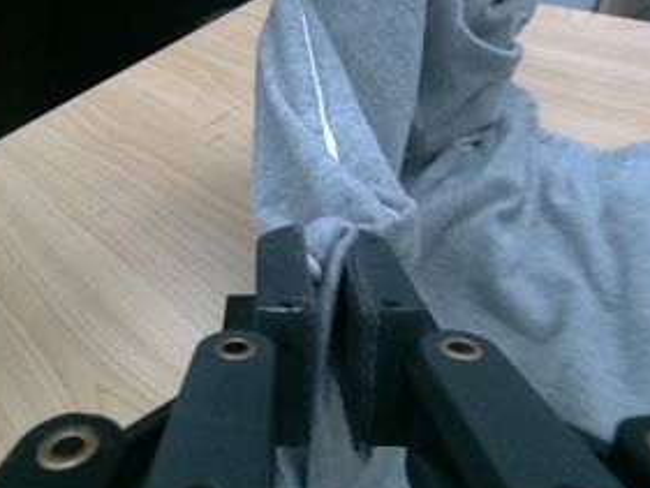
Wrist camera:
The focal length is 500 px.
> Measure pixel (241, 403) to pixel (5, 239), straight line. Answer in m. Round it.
Roughly 0.33 m
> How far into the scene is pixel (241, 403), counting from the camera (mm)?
Roughly 59 mm
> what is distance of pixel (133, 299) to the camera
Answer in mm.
Roughly 275 mm
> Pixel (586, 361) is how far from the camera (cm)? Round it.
Roughly 21 cm
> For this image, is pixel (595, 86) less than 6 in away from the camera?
No
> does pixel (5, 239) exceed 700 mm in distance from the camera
No
